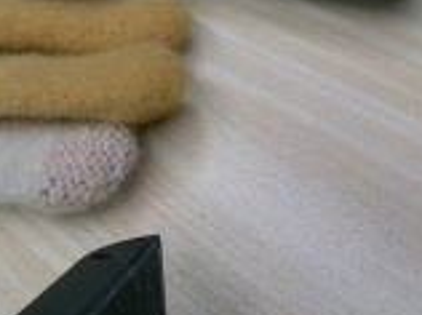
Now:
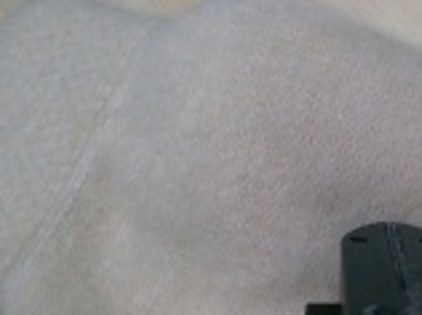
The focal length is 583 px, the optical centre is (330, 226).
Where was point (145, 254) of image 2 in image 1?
out of view
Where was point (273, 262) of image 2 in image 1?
out of view
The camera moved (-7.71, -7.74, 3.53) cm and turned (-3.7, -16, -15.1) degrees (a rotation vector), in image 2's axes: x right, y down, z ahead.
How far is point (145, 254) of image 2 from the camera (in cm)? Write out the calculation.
Same point in image 1: out of view, so can't triangulate
Depth ≈ 10.1 cm
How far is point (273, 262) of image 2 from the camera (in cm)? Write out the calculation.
Same point in image 1: out of view, so can't triangulate
Depth ≈ 9.7 cm
